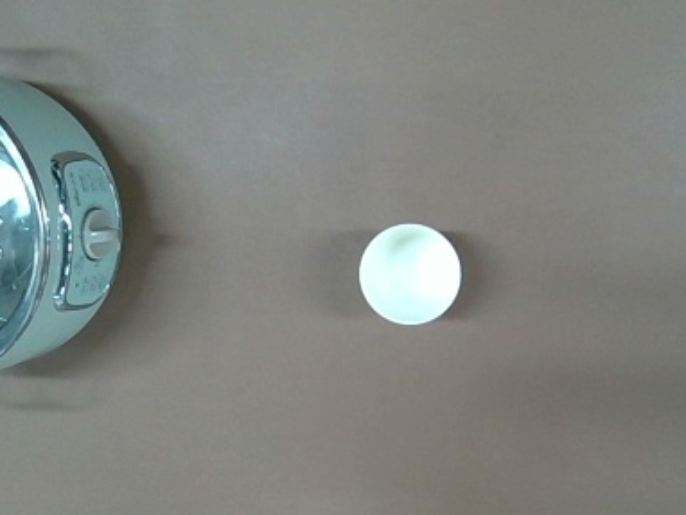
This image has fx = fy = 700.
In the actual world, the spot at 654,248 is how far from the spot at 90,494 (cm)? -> 56.6 cm
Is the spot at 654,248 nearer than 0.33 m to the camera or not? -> nope
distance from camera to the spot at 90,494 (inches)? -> 26.4 in
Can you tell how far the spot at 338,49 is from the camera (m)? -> 0.598 m
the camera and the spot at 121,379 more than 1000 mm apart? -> nope
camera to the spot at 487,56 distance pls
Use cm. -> 58.3 cm
